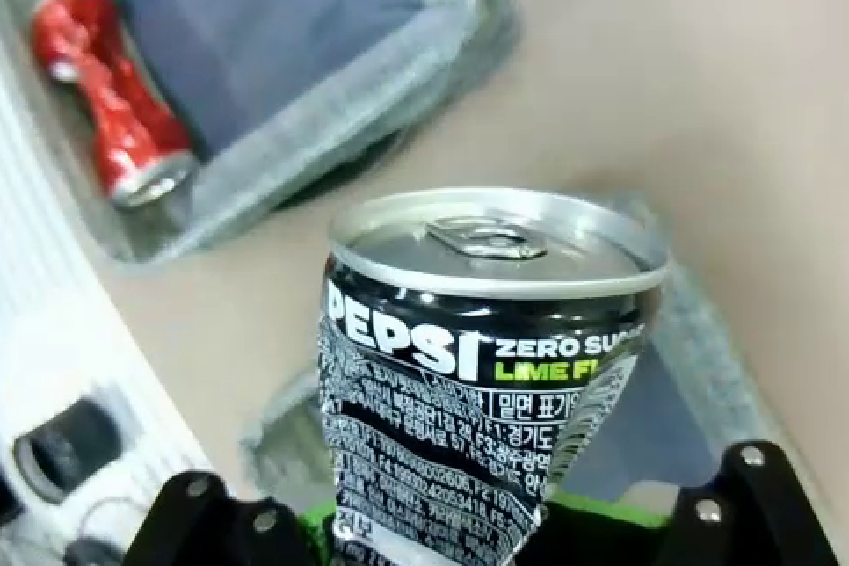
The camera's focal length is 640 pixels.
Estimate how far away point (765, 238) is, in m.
0.289
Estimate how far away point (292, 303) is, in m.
0.356
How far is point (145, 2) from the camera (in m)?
0.330
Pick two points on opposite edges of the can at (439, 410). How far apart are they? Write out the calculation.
Physical span ≈ 4.3 cm
Endpoints: (320, 397), (598, 428)
Span in the image = √((598 − 320)² + (428 − 397)²) = 280 px
